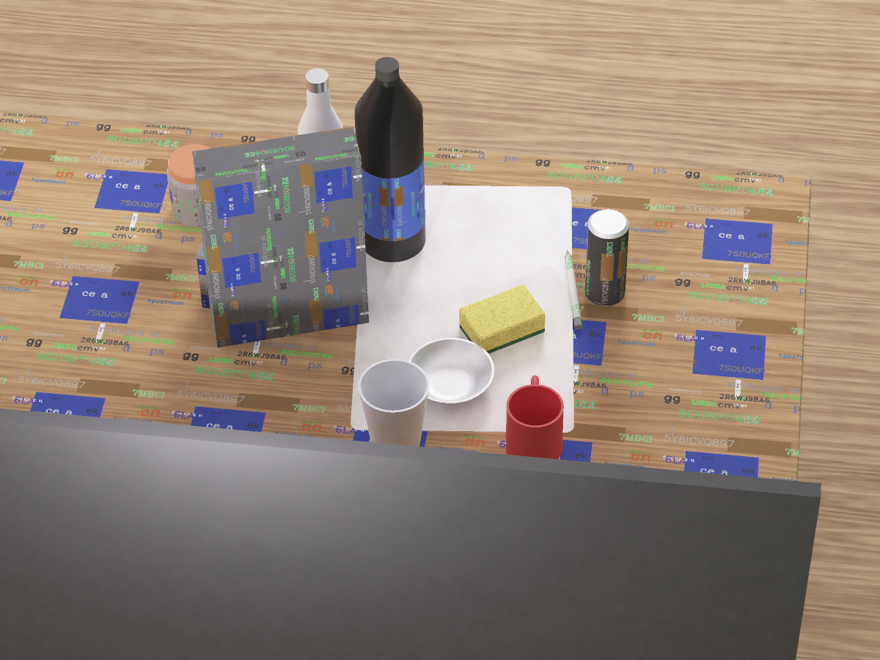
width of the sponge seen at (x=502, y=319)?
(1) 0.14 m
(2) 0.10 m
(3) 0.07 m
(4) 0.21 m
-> (3)
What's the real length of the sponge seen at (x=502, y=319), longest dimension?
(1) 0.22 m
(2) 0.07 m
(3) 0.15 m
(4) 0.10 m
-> (4)
